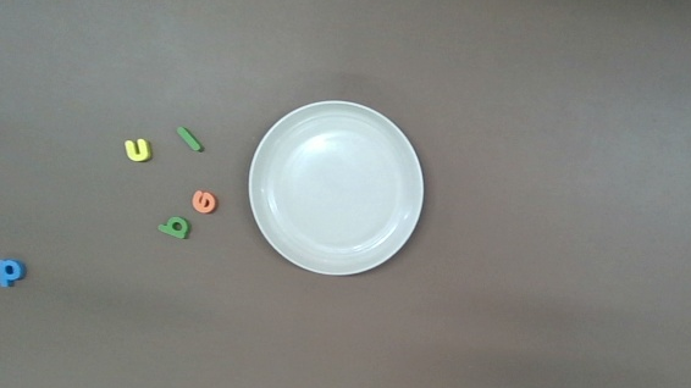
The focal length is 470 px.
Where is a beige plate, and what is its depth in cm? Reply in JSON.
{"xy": [337, 188], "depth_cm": 55.8}
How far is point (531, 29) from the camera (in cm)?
53.6
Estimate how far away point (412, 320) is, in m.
0.59
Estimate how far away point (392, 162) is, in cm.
54.9
